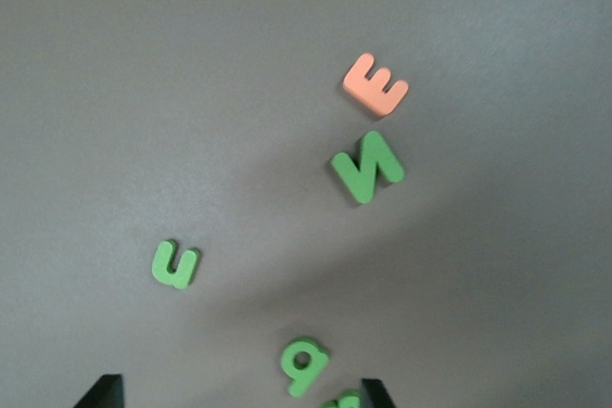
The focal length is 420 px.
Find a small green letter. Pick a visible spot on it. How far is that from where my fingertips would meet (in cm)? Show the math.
Where the fingertips would meet: at (241, 400), depth ≈ 16.4 cm
Small green letter: at (302, 371), depth ≈ 24.9 cm
Forward = object depth - fingertip depth = 24.9 - 16.4 = 8.5 cm
Right of the fingertips ≈ 3.0 cm
Down from the fingertips ≈ 1.5 cm
Total distance = √(forward² + right² + down²) = √(8.5² + 3.0² + 1.5²) = 9.1 cm
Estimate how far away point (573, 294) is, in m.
0.242
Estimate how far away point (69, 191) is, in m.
0.248
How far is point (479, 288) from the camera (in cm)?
24.4
